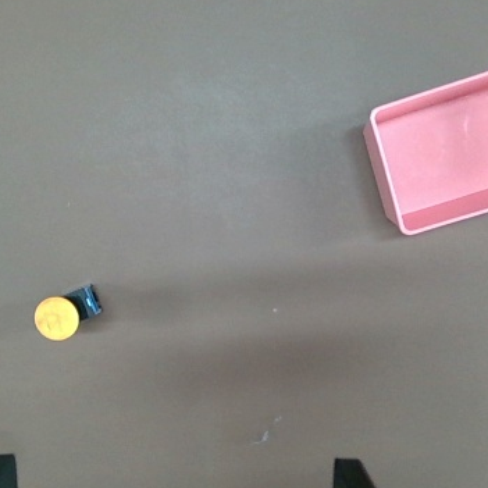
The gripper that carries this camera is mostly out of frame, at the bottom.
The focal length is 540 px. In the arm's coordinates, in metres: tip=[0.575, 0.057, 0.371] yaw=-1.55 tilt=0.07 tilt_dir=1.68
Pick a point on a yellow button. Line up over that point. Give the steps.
Yellow button: at (56, 316)
Spot straight below the gripper: (227, 289)
Offset right in the image ≈ -0.147 m
Offset up in the image ≈ -0.012 m
Image right, in the arm's axes = (cos(yaw), sin(yaw)) = (cos(-1.55), sin(-1.55)) = (0.021, -1.000)
Image up, in the arm's axes = (-sin(yaw), cos(yaw)) = (1.000, 0.021)
Move = offset right · image right + offset up · image up = -0.147 · (0.021, -1.000) + (-0.012) · (1.000, 0.021) = (-0.015, 0.147) m
Goal = tip + move = (0.575, 0.057) + (-0.015, 0.147) = (0.560, 0.204) m
Length of the move = √((-0.015)² + 0.147²) = 0.148 m
Already lined up (within 0.02 m)? 0.148 ≥ 0.02, so no
